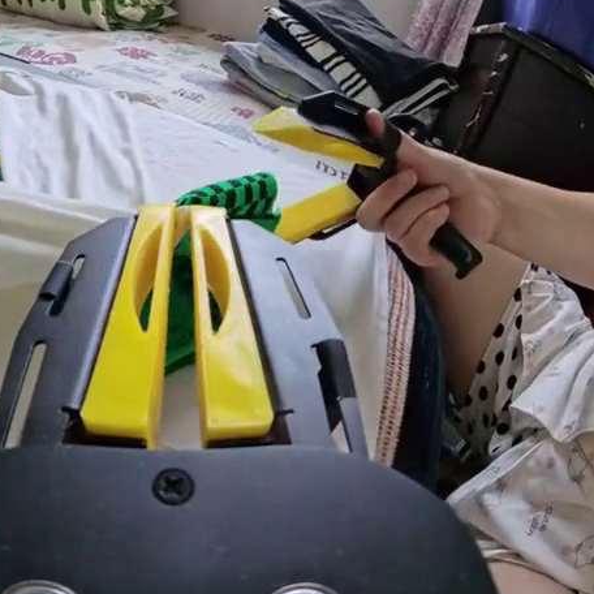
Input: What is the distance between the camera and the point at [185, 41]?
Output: ~1483 millimetres
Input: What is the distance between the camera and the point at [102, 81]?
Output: ~717 millimetres
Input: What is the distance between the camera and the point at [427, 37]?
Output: ~1355 millimetres
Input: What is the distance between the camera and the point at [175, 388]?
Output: ~290 millimetres
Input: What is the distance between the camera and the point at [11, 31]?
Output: ~874 millimetres
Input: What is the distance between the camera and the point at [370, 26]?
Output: ~954 millimetres
